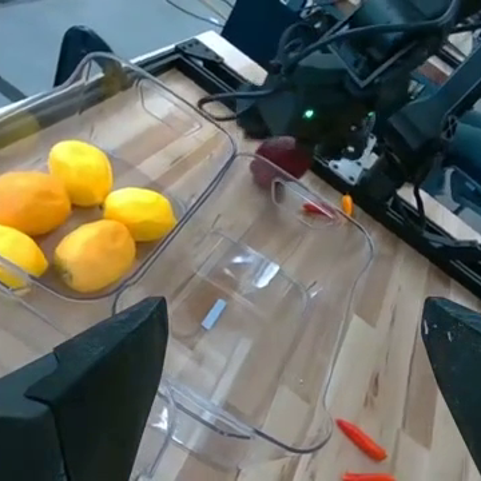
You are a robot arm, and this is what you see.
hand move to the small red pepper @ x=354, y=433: right by 8 cm / down by 26 cm / forward by 23 cm
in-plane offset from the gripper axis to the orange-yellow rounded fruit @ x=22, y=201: left by 20 cm / down by 3 cm
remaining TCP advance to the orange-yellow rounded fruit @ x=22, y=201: 24 cm
